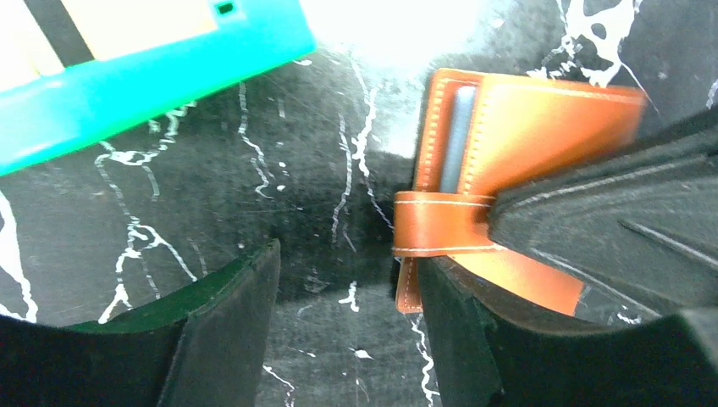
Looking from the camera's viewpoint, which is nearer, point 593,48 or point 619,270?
point 619,270

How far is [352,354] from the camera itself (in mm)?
179

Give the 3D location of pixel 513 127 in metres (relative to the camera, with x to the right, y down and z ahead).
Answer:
(0.055, -0.027, 0.124)

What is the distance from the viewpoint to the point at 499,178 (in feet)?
0.423

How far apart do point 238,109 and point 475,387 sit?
0.367 feet

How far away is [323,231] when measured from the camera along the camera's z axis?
5.98 inches

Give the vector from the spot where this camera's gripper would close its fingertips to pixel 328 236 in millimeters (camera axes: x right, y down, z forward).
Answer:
(-7, -5, 4)

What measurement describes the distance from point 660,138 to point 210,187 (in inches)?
5.86

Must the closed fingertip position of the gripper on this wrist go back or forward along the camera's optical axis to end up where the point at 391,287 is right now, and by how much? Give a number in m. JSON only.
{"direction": "forward", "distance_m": 0.019}

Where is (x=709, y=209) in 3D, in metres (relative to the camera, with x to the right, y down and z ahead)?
(0.090, 0.001, 0.091)

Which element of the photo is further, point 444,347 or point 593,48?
point 593,48

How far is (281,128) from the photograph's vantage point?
134 millimetres

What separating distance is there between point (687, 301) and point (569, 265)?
3.2cm

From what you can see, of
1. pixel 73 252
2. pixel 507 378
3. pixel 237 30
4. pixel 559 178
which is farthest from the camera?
pixel 73 252

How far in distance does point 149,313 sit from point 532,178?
125 millimetres

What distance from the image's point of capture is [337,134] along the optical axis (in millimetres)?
138

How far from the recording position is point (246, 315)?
108 millimetres

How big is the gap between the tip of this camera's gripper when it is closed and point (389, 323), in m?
0.051

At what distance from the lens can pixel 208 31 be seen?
0.299 feet

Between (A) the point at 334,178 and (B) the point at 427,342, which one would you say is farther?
(B) the point at 427,342

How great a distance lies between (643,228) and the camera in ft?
0.326

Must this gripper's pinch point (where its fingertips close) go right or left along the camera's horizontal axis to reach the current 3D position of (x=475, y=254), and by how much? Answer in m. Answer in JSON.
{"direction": "right", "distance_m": 0.050}

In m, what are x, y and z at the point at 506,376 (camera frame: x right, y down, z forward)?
(0.028, 0.031, 0.067)

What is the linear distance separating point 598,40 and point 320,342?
0.174 m

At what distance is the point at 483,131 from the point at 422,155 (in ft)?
0.087

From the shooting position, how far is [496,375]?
0.232 feet

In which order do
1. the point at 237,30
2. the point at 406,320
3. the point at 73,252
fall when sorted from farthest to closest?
the point at 406,320 → the point at 73,252 → the point at 237,30
